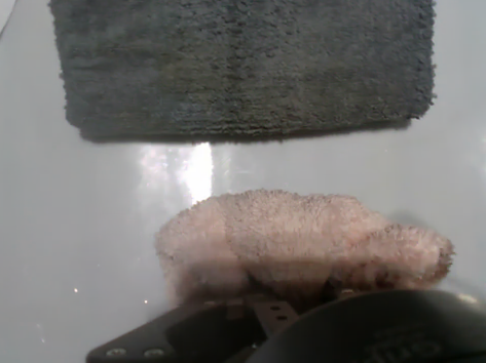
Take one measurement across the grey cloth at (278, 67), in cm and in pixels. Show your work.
Physical size ~ 18.4 cm
Edges: (62, 67), (432, 67)
Size in the image = 432 - 62 = 370 px
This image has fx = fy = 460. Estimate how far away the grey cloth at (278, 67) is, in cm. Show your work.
Depth = focal length * physical size / size in the image = 460 * 18.4 / 370 = 22.9 cm
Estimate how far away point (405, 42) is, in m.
0.23
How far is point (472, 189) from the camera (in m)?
0.27
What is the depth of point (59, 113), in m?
0.27
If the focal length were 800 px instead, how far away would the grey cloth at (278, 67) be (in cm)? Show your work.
Depth = focal length * physical size / size in the image = 800 * 18.4 / 370 = 39.8 cm
